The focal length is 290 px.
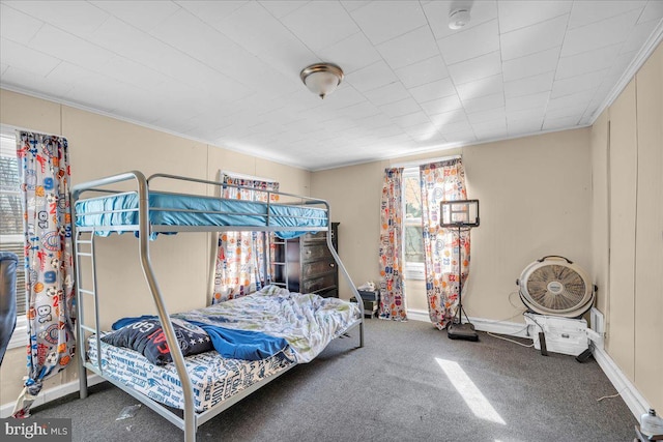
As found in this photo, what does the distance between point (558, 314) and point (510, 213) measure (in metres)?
1.18

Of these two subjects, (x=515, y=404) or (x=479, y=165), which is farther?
(x=479, y=165)

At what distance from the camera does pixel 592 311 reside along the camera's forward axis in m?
2.96

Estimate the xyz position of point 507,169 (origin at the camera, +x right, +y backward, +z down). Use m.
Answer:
(2.12, -3.54, -0.63)

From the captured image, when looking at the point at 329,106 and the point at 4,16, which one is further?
the point at 329,106

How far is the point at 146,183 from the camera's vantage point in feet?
5.30

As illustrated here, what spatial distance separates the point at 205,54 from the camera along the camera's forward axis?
5.83 ft

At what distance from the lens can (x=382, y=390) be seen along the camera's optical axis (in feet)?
7.65

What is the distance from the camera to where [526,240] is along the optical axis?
3.42 metres

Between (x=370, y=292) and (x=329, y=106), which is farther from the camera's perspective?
(x=370, y=292)

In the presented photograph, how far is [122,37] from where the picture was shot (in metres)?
1.61

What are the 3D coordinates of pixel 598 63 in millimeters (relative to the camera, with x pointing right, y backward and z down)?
(1770, -1943, -1045)

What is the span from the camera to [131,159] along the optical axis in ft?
9.20

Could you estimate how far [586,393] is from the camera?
225 cm

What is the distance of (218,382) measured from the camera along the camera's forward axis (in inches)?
67.2

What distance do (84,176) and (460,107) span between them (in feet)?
10.9

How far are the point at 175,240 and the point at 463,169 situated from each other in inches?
138

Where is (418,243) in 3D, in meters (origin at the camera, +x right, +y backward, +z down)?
(1.27, -4.29, 0.33)

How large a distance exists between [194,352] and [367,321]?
102 inches

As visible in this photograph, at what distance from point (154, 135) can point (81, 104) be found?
2.06 ft

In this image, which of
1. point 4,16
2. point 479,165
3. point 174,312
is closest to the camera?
point 4,16

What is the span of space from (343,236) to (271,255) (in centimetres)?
121

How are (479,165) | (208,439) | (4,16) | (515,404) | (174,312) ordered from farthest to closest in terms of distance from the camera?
(479,165), (174,312), (515,404), (208,439), (4,16)
